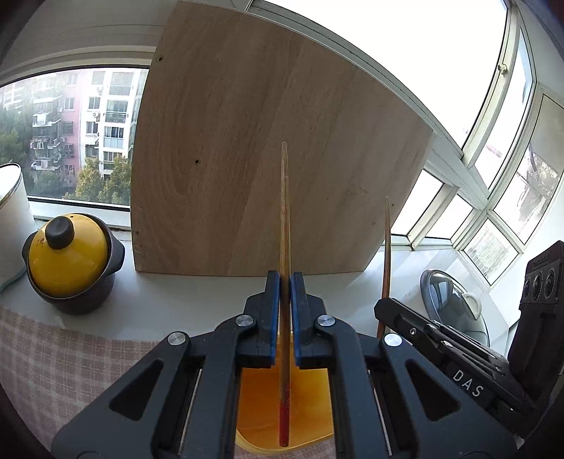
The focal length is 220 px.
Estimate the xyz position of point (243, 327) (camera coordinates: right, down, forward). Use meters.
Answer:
(-0.015, 0.040, 0.074)

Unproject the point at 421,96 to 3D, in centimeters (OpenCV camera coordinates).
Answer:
(36.9, -33.8, 42.0)

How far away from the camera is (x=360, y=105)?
288 millimetres

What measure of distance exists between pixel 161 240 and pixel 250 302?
0.883ft

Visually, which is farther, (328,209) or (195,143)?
(328,209)

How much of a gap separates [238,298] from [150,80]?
0.360 meters

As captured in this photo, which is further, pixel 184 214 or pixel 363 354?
pixel 184 214

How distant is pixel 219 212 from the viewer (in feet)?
1.021

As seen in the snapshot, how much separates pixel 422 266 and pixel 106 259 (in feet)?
3.234

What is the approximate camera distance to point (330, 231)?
42.2cm

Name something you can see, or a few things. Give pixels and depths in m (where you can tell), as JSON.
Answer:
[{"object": "yellow-lidded black pot", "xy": [71, 261]}, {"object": "open yellow container", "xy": [261, 406]}, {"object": "white kettle", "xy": [9, 226]}, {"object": "large wooden board", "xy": [268, 155], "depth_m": 0.290}, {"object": "wooden chopstick", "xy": [284, 219]}, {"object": "checked cloth", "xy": [53, 367]}]

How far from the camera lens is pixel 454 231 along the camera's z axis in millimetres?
1123

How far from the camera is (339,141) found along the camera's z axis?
1.032ft

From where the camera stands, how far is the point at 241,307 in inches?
13.83

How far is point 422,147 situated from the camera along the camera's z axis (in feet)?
1.272

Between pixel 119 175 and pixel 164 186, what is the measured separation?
0.630ft

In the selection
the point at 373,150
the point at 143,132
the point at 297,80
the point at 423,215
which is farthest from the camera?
the point at 423,215

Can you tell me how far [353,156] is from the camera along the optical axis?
1.117ft
